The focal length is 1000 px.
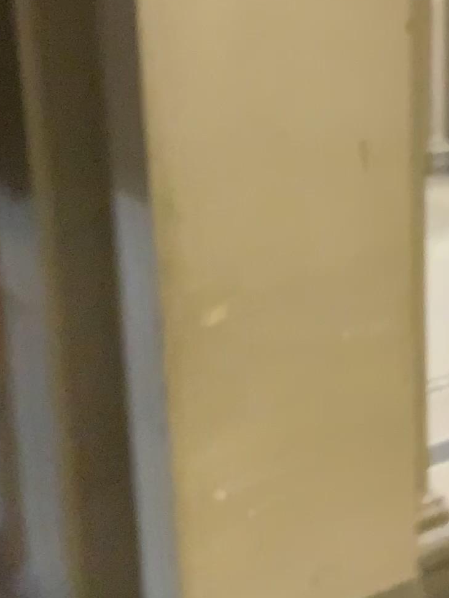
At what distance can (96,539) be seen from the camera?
6.80ft

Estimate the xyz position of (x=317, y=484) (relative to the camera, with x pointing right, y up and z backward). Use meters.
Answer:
(0.19, -0.37, -2.03)

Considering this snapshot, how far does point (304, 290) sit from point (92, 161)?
466 millimetres

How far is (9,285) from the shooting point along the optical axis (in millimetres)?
2138

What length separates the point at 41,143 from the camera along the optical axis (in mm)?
1801

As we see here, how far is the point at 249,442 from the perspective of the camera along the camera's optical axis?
1.92 meters

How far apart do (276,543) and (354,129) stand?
0.83 meters

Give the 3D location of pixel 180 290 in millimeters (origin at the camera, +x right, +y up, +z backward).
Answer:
(-79, 16, -1783)

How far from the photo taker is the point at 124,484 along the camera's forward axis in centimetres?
205

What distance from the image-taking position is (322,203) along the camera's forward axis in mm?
1880

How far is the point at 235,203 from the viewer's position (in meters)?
1.79

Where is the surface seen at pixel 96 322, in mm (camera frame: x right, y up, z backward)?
(-241, -44, -1924)

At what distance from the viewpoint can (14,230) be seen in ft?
6.71

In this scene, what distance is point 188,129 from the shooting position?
5.61 feet
